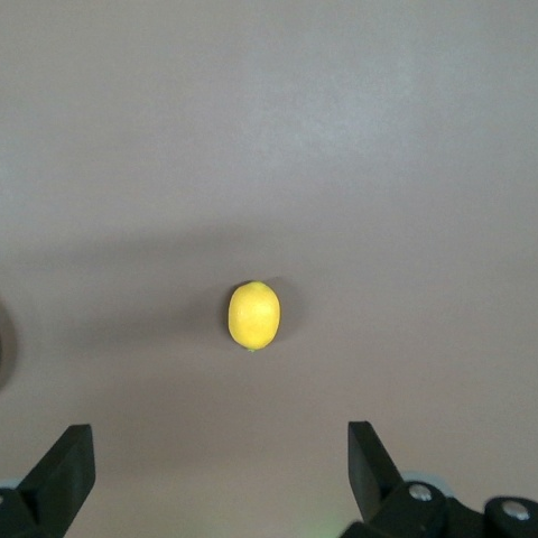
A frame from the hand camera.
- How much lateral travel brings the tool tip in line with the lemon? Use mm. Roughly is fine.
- 19 millimetres right, more or less.
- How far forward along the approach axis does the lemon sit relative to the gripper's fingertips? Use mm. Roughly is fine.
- About 347 millimetres along the axis.
